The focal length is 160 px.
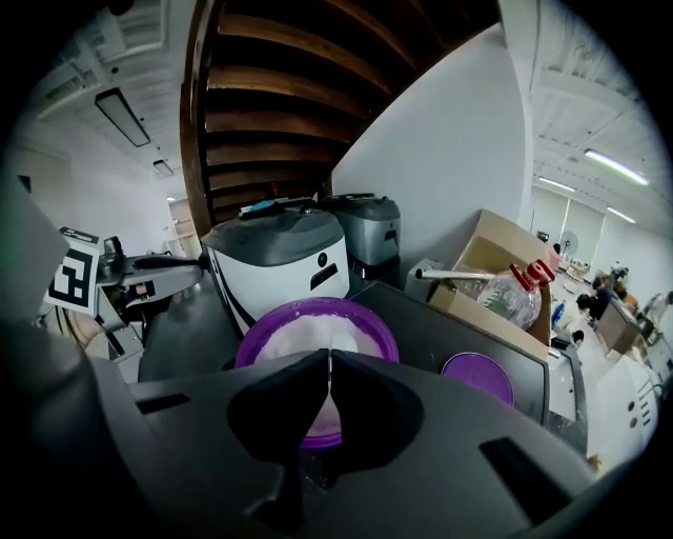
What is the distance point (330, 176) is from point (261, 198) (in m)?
0.793

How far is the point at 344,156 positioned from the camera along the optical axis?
1.350 meters

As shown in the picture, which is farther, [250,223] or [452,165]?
[452,165]

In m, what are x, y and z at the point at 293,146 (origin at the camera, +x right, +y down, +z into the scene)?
(-0.328, -1.061, 1.102)

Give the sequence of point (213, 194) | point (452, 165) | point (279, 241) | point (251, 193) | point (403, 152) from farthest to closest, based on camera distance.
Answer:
1. point (251, 193)
2. point (213, 194)
3. point (403, 152)
4. point (452, 165)
5. point (279, 241)

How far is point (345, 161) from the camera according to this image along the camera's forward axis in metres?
1.383

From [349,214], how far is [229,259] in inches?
28.21

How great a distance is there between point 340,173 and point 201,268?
1.699 meters

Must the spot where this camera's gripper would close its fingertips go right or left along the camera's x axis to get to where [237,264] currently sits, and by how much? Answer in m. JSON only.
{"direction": "left", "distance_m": 0.283}

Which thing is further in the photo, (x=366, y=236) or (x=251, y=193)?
(x=251, y=193)

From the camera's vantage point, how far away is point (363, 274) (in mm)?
997

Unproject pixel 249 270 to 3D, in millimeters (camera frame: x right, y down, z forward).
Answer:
(-243, -10, 431)

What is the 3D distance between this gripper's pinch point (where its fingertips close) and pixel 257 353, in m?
0.104

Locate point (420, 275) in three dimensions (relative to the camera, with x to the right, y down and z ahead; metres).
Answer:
(0.298, 0.006, 0.504)

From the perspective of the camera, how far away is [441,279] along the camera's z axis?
0.544m

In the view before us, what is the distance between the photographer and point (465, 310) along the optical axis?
0.455m

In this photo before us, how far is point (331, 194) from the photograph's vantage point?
1.742 meters

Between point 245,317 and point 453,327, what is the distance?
68.0 centimetres

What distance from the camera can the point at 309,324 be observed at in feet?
0.682

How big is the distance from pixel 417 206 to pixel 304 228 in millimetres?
1061

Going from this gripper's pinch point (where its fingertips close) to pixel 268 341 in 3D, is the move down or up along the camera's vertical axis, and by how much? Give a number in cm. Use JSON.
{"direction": "down", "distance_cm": 3.1}

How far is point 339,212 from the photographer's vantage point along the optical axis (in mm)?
971

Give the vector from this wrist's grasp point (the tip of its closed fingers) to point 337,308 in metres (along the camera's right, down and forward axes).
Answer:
(0.012, -0.004, 0.111)

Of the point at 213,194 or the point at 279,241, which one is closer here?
the point at 279,241

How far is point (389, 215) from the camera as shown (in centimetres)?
96.7

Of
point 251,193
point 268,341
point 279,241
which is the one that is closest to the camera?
point 268,341

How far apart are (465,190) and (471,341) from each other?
1.070 m
